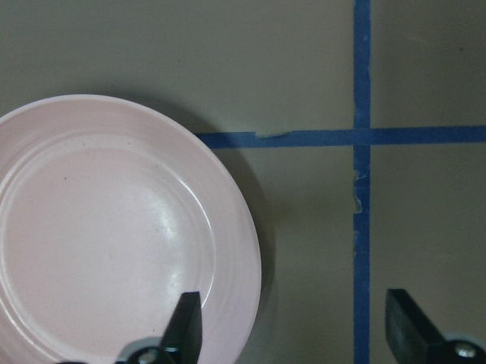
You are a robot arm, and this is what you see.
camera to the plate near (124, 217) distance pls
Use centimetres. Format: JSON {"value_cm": 24.0}
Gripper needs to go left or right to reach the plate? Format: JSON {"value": "left"}
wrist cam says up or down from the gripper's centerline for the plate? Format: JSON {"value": "up"}
